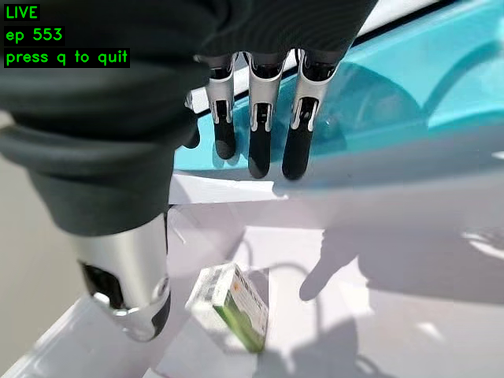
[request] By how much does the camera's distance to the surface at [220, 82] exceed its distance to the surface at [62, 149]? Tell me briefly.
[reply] 2.9 inches.
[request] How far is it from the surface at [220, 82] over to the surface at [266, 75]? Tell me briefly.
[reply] I get 0.9 inches.
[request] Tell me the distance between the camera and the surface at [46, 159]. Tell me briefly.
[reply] Roughly 1.8 inches.
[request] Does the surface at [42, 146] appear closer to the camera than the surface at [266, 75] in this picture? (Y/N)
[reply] Y
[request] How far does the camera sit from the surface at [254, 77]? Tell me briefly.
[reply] The surface at [254, 77] sits about 4.5 inches away.
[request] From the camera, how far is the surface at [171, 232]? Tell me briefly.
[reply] Its depth is about 10.6 inches.
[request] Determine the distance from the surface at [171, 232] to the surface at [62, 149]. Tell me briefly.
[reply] roughly 9.3 inches
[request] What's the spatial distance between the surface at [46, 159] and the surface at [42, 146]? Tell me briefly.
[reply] ~0.1 inches
